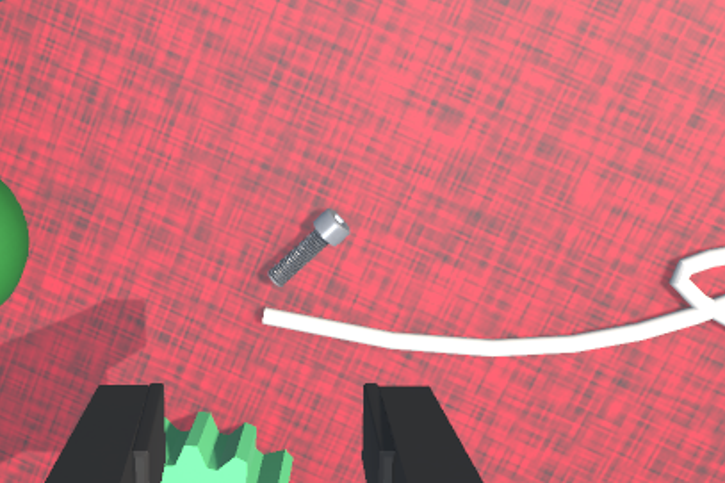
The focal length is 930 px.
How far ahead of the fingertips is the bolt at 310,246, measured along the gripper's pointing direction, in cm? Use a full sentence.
Counting only the direction the gripper points, the bolt at 310,246 is ahead of the jaw tips by 9cm.
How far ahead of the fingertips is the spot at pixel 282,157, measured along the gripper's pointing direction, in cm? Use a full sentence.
Counting only the direction the gripper points, the spot at pixel 282,157 is ahead of the jaw tips by 10cm.
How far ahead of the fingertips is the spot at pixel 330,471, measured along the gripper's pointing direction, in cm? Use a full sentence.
Counting only the direction the gripper points, the spot at pixel 330,471 is ahead of the jaw tips by 9cm.
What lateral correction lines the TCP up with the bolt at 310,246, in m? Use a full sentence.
The left/right gap between the gripper fingers and the bolt at 310,246 measures 0.01m to the right.
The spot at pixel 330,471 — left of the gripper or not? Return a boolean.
false
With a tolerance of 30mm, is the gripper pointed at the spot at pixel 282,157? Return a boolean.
true
